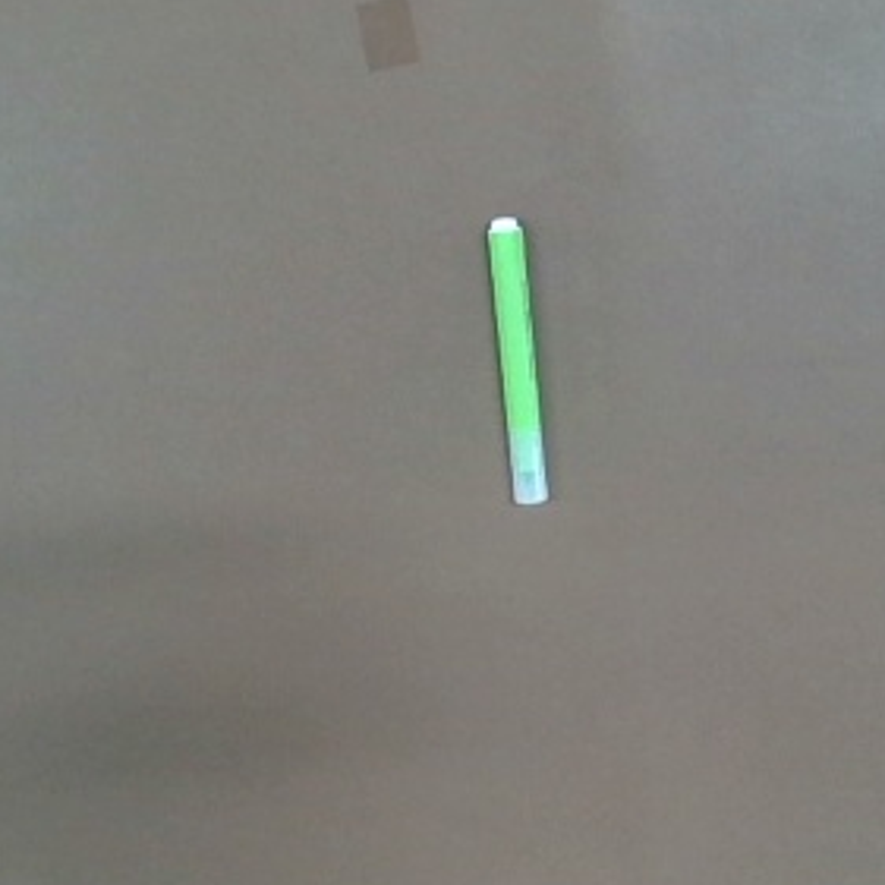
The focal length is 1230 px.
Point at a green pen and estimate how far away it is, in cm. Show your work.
Pixel: (508, 244)
Opposite edges: (504, 218), (531, 506)
Size in the image = sqrt((531 - 504)**2 + (506 - 218)**2) = 289 px
Actual size ~ 13.5 cm
Depth = focal length * actual size / size in the image = 1230 * 13.5 / 289 = 57.5 cm
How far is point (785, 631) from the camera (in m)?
0.59
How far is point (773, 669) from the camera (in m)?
0.60
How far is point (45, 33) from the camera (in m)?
0.55
